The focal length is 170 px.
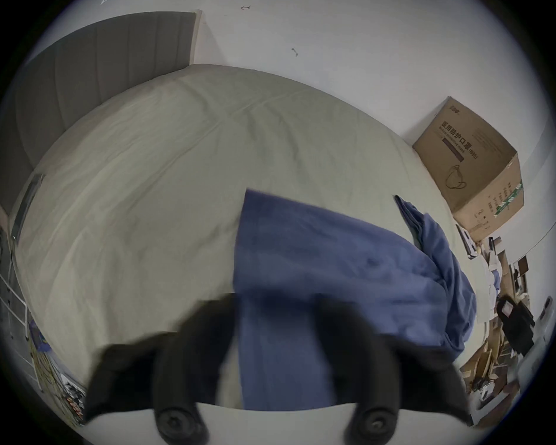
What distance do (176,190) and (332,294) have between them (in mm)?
205

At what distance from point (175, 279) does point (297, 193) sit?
180 mm

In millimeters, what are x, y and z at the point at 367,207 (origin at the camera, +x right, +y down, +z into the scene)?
(153, -25, 259)

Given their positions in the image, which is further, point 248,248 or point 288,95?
point 288,95

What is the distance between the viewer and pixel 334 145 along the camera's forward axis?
33.9cm

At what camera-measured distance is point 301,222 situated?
0.640 ft

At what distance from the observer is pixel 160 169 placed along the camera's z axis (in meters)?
0.183

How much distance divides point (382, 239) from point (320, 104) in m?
0.556

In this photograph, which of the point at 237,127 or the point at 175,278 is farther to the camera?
the point at 237,127

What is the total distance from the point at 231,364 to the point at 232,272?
0.086m

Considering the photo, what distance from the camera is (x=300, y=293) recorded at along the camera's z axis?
0.467 ft

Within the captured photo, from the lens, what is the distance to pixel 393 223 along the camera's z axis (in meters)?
0.263

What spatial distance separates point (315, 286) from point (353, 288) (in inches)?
1.71

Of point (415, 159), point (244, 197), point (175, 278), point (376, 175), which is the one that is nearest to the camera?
point (175, 278)

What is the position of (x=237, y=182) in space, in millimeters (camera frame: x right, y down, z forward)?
(-52, -52, 206)

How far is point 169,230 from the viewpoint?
15.1 centimetres

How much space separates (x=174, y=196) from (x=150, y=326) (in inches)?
5.57

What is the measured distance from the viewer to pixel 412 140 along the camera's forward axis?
0.802 metres

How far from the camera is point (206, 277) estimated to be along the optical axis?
0.462 ft

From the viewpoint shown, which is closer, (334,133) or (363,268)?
(363,268)

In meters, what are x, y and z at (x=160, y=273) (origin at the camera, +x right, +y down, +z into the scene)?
(-0.110, 0.048, 0.128)

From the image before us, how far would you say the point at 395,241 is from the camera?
21.3 centimetres

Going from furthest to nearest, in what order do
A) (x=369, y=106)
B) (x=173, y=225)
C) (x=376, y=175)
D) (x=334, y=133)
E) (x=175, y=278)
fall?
1. (x=369, y=106)
2. (x=334, y=133)
3. (x=376, y=175)
4. (x=173, y=225)
5. (x=175, y=278)
